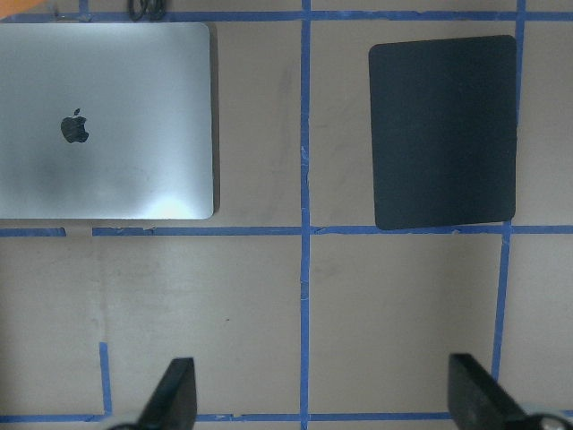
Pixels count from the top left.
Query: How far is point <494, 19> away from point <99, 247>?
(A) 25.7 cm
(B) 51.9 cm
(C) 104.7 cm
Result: B
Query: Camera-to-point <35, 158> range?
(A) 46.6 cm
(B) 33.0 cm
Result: A
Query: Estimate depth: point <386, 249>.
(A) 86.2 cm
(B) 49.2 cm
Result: B
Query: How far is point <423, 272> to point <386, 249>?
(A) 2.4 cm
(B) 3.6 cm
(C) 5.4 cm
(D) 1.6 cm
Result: C
